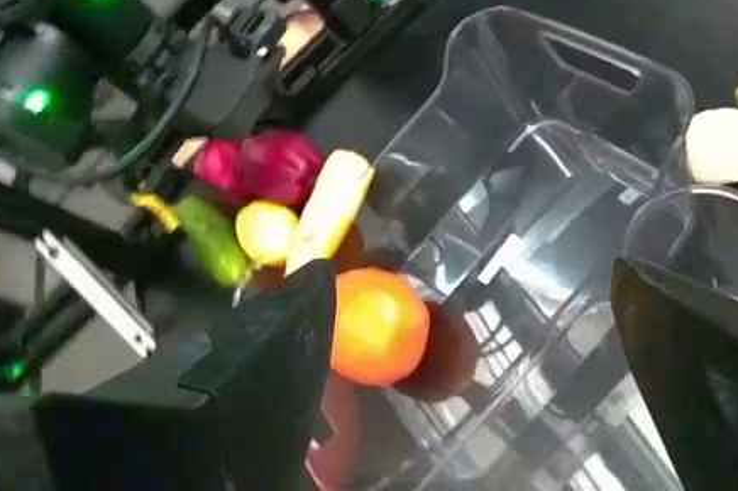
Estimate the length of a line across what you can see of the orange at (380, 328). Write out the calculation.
Real span ~ 7.0 cm
Edge pixels: (377, 385), (385, 271)
Span in pixels = sqrt((385 - 377)**2 + (385 - 271)**2) = 114 px
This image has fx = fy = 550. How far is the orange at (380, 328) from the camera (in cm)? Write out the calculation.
Distance from the camera = focal length * real span / span in pixels = 550 * 7.0 / 114 = 33.8 cm
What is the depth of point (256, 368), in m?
0.068
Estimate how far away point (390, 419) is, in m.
0.369
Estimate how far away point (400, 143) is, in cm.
36.4
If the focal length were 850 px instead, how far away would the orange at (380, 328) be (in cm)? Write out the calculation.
Distance from the camera = focal length * real span / span in pixels = 850 * 7.0 / 114 = 52.2 cm
